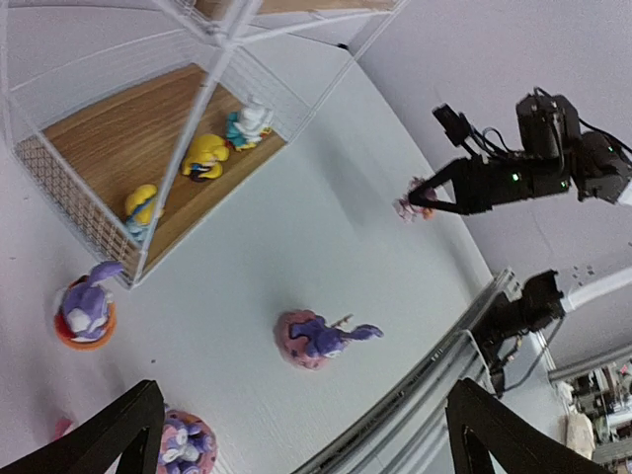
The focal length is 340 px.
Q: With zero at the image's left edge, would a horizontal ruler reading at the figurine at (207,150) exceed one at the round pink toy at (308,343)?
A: No.
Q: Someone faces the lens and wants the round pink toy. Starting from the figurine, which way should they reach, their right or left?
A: Left.
